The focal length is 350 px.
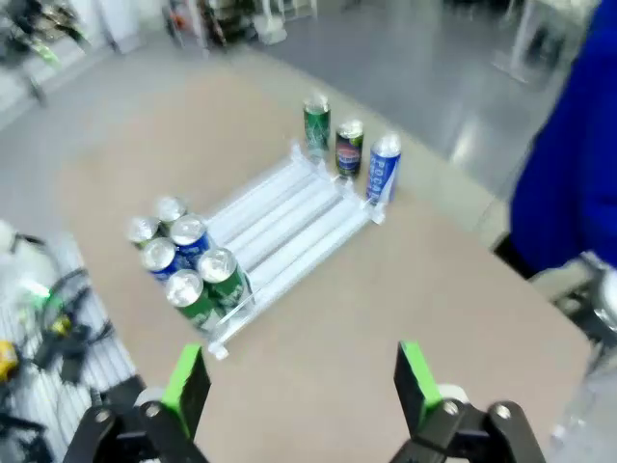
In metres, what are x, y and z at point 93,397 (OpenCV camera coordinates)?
(-0.455, 0.329, 0.588)

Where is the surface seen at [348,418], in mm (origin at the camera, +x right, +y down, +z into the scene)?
(56, 253, 457)

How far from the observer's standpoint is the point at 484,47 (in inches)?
111.82

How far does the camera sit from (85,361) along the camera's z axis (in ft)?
2.166

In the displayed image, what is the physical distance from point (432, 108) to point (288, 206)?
2024 mm

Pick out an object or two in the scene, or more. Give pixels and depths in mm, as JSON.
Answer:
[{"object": "rack", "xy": [281, 227], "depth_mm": 636}]

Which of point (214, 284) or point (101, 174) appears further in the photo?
point (101, 174)

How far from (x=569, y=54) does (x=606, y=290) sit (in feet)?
12.044

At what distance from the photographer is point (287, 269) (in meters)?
0.589

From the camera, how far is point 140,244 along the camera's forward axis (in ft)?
1.626

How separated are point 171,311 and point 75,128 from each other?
2.771m

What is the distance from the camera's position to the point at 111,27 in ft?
9.634

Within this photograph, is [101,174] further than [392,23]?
No

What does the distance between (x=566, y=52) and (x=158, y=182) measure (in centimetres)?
451.4

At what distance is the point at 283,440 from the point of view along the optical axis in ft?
1.460

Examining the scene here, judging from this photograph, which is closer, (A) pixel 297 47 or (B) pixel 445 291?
(B) pixel 445 291

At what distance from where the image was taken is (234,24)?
9.938ft

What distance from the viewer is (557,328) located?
1.631 feet
